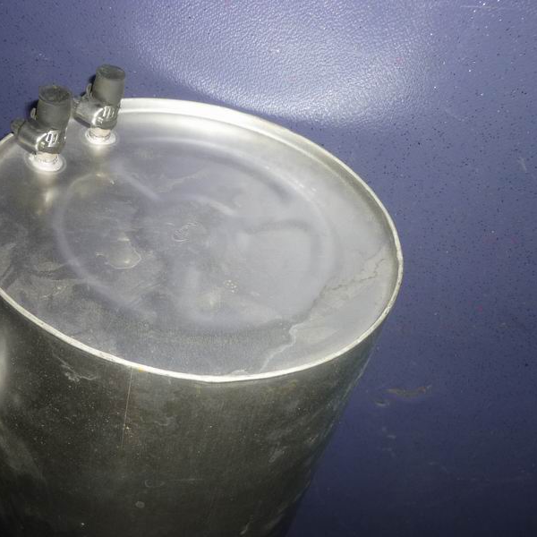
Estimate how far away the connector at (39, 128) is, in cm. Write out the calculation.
Edges: (53, 85), (39, 170)
True span: about 6.2 cm
Span in pixels = sqrt((53 - 39)^2 + (170 - 85)^2) = 86 px
Focal length: about 680 px
Distance from the camera = focal length * true span / span in pixels = 680 * 6.2 / 86 = 49.0 cm
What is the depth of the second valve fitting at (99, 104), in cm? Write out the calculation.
Edges: (109, 64), (94, 144)
True span: about 6.3 cm
Span in pixels = sqrt((109 - 94)^2 + (144 - 64)^2) = 81 px
Distance from the camera = focal length * true span / span in pixels = 680 * 6.3 / 81 = 52.9 cm
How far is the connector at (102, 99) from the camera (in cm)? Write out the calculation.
Edges: (108, 64), (90, 141)
True span: about 6.1 cm
Span in pixels = sqrt((108 - 90)^2 + (141 - 64)^2) = 79 px
Distance from the camera = focal length * true span / span in pixels = 680 * 6.1 / 79 = 52.5 cm
